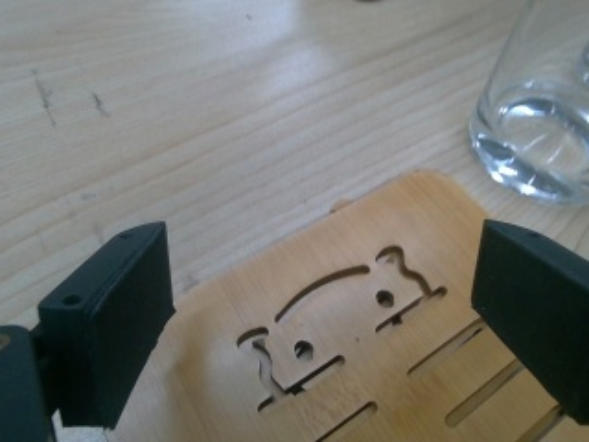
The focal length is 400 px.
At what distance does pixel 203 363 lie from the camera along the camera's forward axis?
119 mm

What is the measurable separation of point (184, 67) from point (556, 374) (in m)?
0.190

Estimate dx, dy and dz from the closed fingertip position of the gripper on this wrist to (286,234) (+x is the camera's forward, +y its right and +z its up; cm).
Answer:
(3.7, -0.9, 0.2)

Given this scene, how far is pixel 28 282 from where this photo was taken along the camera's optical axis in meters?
0.134

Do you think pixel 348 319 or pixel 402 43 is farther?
pixel 402 43

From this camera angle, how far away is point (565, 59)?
202 mm

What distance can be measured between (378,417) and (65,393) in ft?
0.271

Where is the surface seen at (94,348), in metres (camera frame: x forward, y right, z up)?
(0.064, -0.033, -0.021)

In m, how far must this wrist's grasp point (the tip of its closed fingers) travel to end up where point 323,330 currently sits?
0.030

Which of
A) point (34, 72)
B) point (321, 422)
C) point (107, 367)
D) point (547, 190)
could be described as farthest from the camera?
point (34, 72)

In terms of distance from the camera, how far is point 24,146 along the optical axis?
0.537 feet

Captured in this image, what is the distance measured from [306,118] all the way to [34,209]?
0.118m

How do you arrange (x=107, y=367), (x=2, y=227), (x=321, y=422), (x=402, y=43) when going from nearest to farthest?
(x=107, y=367) → (x=321, y=422) → (x=2, y=227) → (x=402, y=43)

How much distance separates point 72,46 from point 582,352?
0.773 ft

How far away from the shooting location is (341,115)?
0.185 meters

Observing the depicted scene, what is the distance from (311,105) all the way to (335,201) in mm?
54

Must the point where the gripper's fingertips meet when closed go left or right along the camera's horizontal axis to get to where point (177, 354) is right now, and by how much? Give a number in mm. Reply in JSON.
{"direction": "left", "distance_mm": 42}

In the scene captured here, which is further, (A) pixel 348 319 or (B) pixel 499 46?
(B) pixel 499 46

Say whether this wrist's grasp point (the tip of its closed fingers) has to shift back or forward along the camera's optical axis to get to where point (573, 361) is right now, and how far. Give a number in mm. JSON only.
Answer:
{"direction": "back", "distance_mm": 43}

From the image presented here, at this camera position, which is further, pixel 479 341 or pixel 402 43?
pixel 402 43

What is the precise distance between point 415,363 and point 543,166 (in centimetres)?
10.0

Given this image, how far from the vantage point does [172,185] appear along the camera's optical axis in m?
0.158

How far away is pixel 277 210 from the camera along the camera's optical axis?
0.155 m

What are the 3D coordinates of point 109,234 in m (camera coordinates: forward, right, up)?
(0.145, -0.068, -0.005)

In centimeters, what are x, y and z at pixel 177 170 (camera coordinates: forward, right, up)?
(16.2, -4.8, 2.1)

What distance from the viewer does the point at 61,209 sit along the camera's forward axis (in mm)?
149

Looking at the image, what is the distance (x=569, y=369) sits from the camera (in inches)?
2.84
